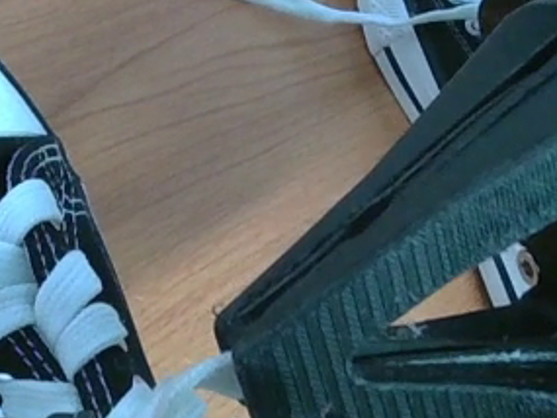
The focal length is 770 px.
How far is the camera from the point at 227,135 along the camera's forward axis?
0.905ft

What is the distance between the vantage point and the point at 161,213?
241 millimetres

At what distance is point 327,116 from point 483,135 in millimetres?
208

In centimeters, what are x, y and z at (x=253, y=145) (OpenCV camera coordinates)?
(-1.0, -2.3, 28.1)

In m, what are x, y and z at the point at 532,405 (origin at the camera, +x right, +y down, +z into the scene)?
(0.034, 0.026, 0.107)

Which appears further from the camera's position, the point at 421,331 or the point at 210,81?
the point at 210,81

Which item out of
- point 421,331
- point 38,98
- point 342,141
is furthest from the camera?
point 342,141

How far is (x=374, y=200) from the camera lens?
11.2cm

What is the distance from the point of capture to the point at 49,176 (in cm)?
17.6

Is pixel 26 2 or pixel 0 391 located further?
pixel 26 2

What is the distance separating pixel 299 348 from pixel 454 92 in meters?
0.049

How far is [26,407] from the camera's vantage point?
0.470ft

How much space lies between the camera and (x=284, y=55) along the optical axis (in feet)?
1.046

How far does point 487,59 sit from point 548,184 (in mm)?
35

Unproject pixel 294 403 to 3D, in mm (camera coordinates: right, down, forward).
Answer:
(2, 26, 104)

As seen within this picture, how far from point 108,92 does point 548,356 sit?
0.584ft

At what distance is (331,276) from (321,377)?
0.044 ft

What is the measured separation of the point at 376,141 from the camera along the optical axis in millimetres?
325

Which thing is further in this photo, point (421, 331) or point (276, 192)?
point (276, 192)

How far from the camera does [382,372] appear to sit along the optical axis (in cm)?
10.8

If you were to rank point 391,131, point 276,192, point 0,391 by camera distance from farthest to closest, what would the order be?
point 391,131 > point 276,192 > point 0,391

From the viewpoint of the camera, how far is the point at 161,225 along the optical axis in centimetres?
23.9

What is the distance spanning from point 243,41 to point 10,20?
98 mm
